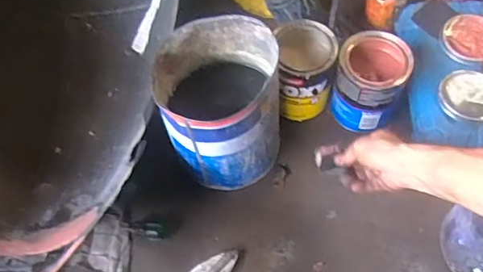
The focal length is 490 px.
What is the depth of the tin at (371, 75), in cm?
74.8
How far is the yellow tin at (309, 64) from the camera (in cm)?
76.7
